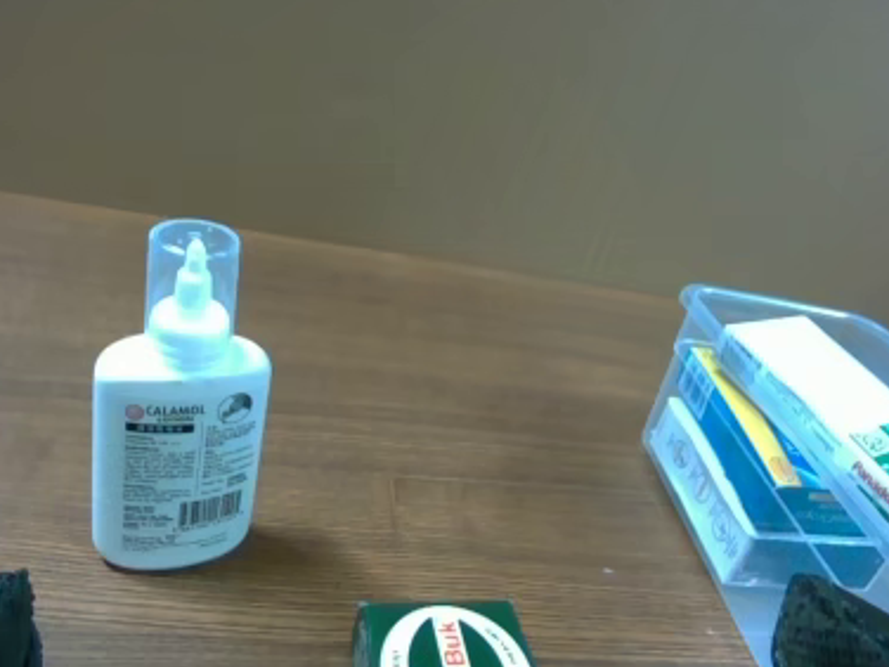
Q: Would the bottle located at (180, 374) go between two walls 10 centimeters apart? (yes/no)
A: yes
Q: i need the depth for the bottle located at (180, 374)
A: 10.3 inches
